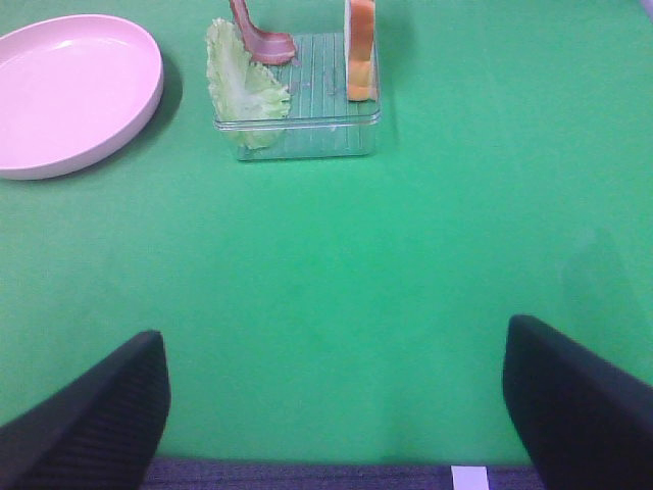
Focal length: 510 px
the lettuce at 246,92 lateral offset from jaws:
64 millimeters to the left
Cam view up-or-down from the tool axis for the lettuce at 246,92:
up
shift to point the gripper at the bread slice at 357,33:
31 millimeters to the right; 71 millimeters up
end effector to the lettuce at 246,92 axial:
370 millimeters
